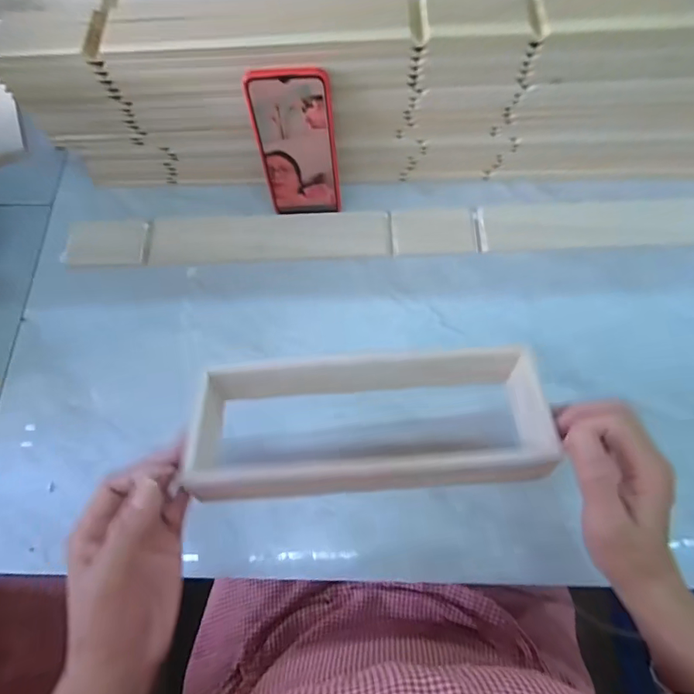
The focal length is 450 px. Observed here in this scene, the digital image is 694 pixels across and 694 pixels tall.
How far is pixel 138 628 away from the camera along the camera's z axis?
0.305 meters

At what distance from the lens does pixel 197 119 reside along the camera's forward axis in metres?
0.464

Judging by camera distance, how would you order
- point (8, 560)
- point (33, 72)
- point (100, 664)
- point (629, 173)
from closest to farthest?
point (100, 664) < point (33, 72) < point (8, 560) < point (629, 173)

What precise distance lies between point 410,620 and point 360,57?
533 mm

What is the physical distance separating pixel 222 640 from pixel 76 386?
12.03 inches

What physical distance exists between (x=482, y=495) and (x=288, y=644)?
23.3cm

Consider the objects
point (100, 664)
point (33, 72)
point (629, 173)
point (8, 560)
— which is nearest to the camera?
point (100, 664)

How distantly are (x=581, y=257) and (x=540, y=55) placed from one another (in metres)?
0.213

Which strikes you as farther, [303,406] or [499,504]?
[303,406]

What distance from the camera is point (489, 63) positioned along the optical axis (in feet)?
1.277

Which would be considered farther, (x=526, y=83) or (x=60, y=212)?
(x=60, y=212)

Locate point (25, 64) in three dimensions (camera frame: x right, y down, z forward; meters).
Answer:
(-0.283, -0.250, 0.395)

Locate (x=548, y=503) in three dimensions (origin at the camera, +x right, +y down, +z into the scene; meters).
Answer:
(0.185, 0.142, 0.412)

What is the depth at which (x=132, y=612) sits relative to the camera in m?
0.303

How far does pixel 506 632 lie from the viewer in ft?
1.450

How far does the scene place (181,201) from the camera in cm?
54.1

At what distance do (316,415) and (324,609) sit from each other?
0.197 m

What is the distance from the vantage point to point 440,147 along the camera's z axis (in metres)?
0.487

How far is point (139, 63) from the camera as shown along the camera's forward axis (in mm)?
403

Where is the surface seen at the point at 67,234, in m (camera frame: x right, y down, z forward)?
(-0.329, -0.134, 0.538)

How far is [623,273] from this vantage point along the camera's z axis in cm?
48.0

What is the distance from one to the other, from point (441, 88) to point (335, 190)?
0.149 meters
